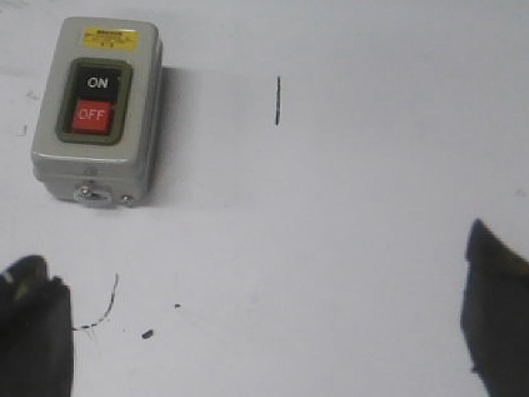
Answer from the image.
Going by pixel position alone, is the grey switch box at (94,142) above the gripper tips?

yes

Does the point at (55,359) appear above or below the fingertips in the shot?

below

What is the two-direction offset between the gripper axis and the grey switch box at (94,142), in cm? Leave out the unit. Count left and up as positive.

+8, -5

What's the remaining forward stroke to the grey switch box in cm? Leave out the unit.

19

